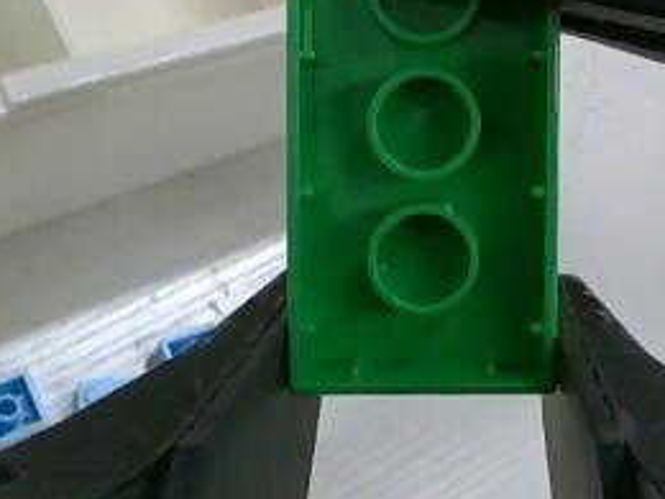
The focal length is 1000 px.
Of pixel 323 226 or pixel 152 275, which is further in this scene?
pixel 152 275

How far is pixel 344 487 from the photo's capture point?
298 mm

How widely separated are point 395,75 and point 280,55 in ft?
0.456

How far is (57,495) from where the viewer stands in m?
0.073

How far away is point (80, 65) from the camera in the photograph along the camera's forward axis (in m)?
0.216

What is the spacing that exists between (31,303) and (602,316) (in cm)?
20.5

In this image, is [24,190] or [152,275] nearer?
[24,190]

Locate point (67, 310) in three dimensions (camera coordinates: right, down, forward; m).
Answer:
(-0.072, 0.016, 0.293)

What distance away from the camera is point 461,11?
0.120 metres

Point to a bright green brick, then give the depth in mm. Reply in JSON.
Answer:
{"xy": [420, 175], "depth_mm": 120}

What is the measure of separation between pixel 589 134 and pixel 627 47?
0.249 m

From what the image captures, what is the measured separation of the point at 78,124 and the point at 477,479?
0.526 ft

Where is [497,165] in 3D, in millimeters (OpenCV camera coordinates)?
(21, -10, 122)

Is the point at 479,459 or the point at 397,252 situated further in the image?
the point at 479,459

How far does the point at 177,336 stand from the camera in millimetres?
293

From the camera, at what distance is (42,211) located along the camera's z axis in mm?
285

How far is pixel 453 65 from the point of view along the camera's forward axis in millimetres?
121

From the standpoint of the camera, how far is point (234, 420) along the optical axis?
0.096 meters
